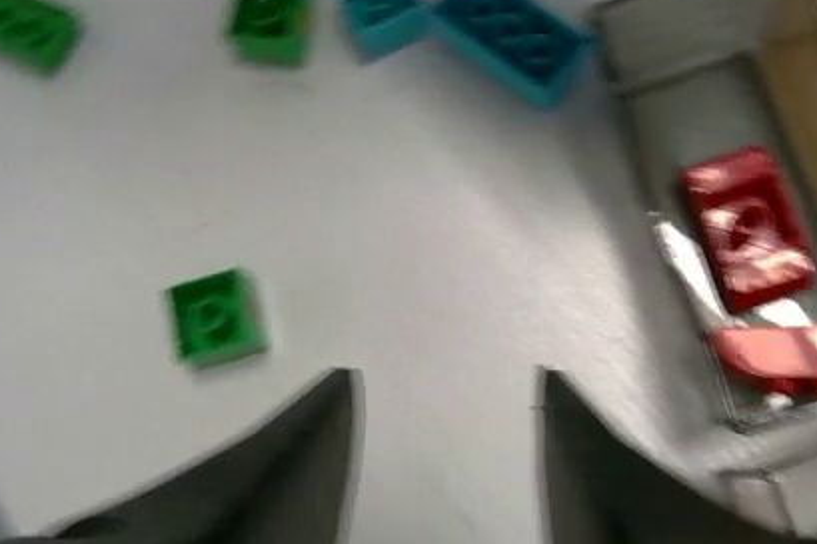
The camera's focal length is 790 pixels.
Would it be wrong to say the small green brick seen at (210, 309) is in the left half of the picture? no
Sorting by position in the frame with the highest in the image listed first, which of the cyan lego seen at (500, 29) or the small green brick seen at (210, 309) comes first? the cyan lego
Suppose the small green brick seen at (210, 309) got nudged directly away from the cyan lego seen at (500, 29). Would it move to the right or left in the image? left
If the green lego seen at (268, 31) were stacked directly on top of the cyan lego seen at (500, 29), which way would the green lego seen at (268, 31) have to shift sideways in the image: right or left? right
Compared with the spot now at the image centre, does the green lego seen at (268, 31) slip out of the picture later or earlier when the camera turns left? later
